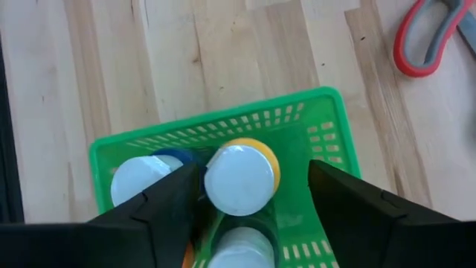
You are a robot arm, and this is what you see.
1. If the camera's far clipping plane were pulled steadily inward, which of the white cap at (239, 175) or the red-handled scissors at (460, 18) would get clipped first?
The red-handled scissors
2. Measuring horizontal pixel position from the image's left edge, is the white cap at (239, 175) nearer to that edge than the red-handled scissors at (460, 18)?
Yes
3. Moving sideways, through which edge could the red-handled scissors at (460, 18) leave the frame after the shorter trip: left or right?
Right
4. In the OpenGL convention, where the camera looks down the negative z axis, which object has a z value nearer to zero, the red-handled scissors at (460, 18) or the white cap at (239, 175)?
The white cap
